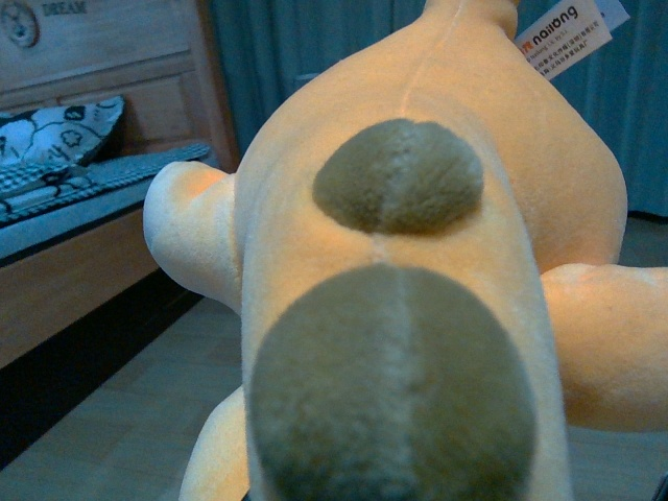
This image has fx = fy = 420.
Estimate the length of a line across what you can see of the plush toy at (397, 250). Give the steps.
Physical size ≈ 13.7 cm
Edge pixels: (151, 250), (618, 250)
Size in the image = 618 - 151 = 467 px
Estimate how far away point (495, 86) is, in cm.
10.7
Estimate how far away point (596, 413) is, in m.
0.090
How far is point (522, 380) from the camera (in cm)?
6.1
